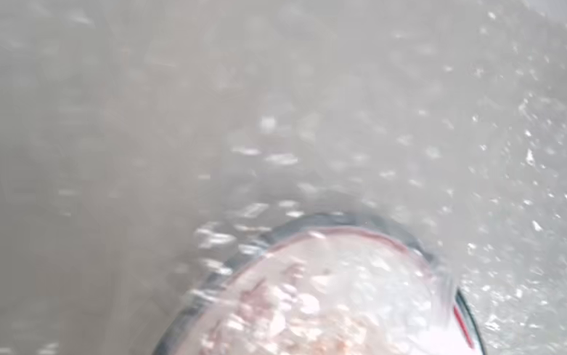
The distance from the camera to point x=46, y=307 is 5 inches.
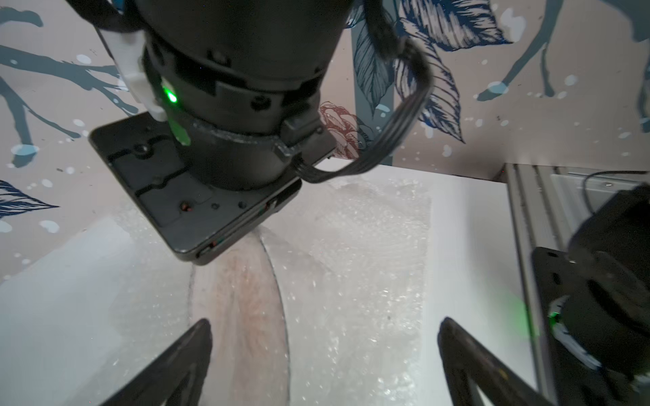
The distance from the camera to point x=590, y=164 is 16 inches.
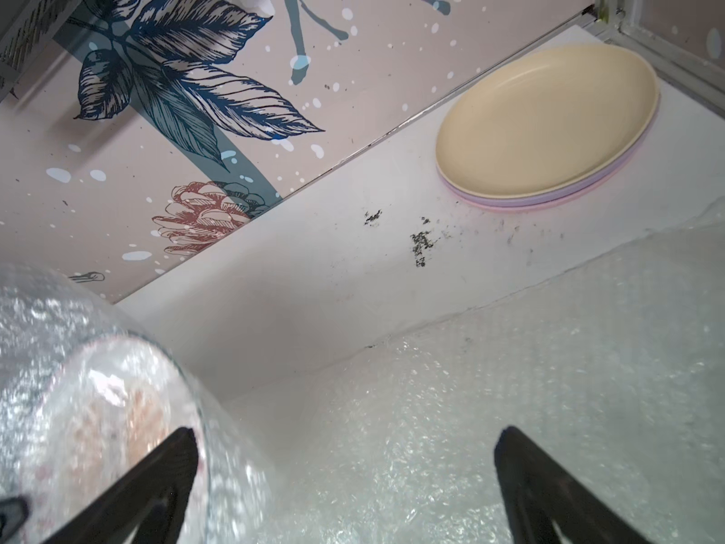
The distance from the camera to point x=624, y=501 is 8 inches.
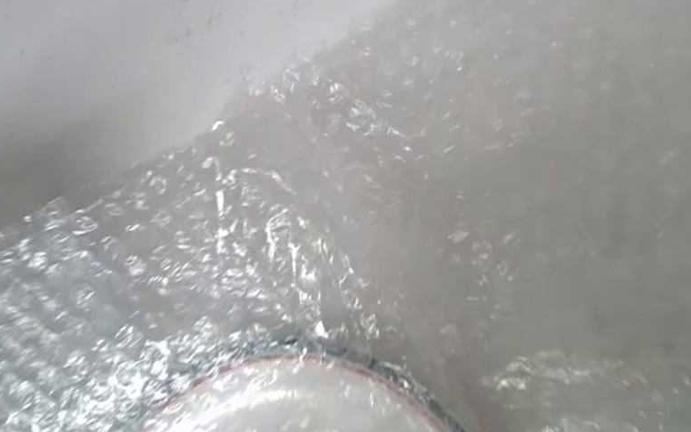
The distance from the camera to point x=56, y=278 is 13 inches.
